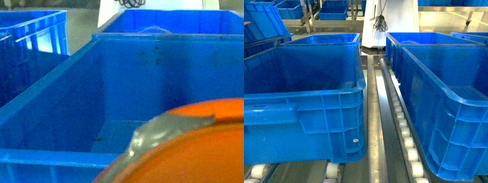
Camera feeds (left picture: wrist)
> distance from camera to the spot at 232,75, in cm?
58.6cm
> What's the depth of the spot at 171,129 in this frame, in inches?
4.5in
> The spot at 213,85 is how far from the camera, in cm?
59.5cm
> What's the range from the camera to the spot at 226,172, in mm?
102mm
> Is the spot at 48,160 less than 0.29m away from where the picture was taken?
yes
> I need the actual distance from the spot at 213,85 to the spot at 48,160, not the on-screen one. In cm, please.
45.1cm
